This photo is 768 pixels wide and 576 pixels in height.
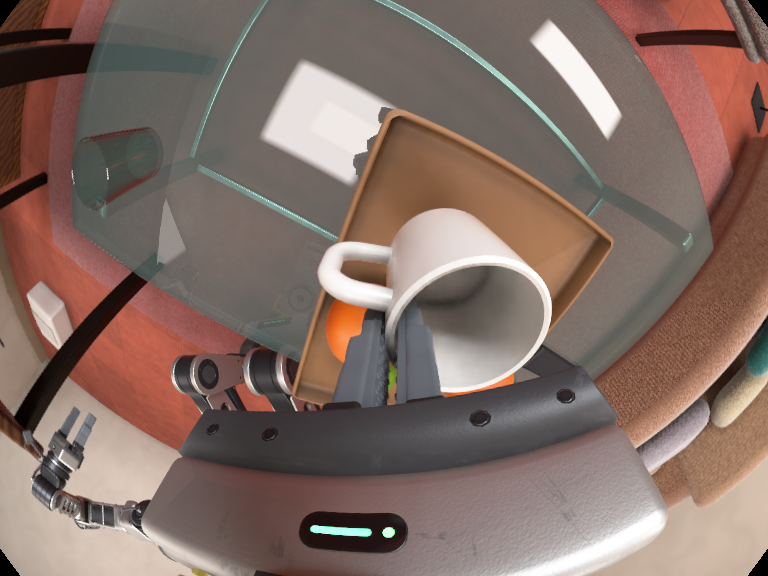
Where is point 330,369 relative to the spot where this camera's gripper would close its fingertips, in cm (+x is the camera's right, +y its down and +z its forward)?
(-8.4, 10.2, 23.9)

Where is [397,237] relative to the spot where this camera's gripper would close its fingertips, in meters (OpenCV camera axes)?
(0.002, -0.047, 0.017)

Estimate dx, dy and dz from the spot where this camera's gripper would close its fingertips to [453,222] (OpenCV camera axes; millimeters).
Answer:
(30, -50, -12)

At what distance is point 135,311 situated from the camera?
948 millimetres

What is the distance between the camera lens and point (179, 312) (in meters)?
0.915

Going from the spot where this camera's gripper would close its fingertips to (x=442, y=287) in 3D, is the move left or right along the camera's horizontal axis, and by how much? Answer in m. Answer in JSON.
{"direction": "right", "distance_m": 0.036}

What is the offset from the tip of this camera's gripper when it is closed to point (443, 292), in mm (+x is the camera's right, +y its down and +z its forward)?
(37, -13, 46)

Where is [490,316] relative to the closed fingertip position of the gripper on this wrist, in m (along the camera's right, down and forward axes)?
(0.062, 0.002, 0.017)

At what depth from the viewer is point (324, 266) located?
0.128 m

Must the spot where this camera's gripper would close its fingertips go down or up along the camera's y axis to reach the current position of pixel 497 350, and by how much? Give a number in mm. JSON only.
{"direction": "down", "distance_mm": 19}

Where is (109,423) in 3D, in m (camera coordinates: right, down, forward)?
(-2.972, 1.467, 1.709)

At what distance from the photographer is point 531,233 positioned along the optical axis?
268 mm

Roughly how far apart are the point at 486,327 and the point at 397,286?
78 mm

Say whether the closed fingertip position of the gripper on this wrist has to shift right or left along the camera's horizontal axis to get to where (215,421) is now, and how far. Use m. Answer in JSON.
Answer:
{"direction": "left", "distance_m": 0.055}

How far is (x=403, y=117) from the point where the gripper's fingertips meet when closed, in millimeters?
152

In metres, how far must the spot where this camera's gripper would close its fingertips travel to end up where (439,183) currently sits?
0.152

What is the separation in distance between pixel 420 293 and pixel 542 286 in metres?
0.101

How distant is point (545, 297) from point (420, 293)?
10.0cm

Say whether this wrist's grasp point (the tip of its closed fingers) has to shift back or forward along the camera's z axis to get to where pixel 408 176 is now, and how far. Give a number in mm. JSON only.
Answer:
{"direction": "forward", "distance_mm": 89}

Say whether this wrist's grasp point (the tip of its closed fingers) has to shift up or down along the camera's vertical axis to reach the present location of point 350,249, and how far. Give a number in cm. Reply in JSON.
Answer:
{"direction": "up", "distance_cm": 3.8}
